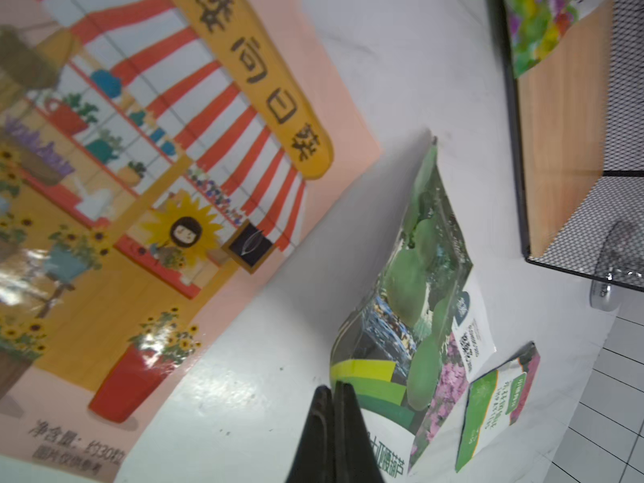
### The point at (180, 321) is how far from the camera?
~10.9cm

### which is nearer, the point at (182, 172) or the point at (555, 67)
the point at (182, 172)

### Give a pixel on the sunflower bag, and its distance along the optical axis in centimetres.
(96, 208), 8.6cm

